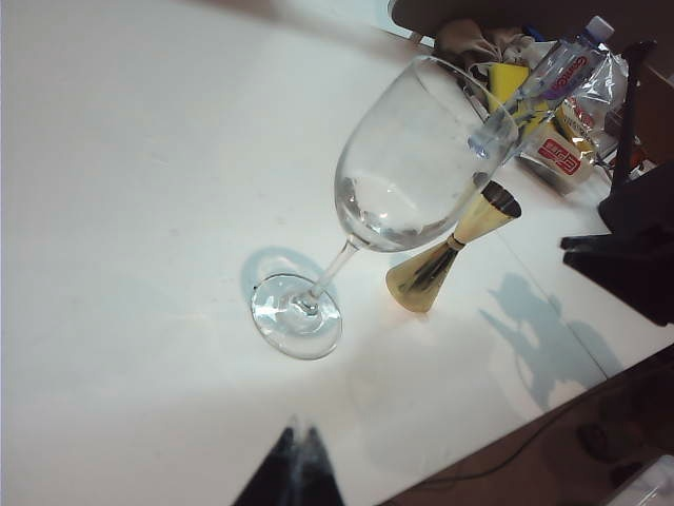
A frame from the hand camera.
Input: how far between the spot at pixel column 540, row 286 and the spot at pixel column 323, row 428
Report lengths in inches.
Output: 14.9 in.
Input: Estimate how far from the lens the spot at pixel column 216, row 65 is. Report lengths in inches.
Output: 20.9 in.
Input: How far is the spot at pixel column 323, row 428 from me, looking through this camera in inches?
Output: 12.4 in.
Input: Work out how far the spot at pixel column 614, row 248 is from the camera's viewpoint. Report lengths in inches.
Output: 15.0 in.
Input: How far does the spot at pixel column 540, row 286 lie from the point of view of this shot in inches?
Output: 23.0 in.
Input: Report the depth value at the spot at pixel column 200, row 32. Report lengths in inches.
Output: 22.0 in.
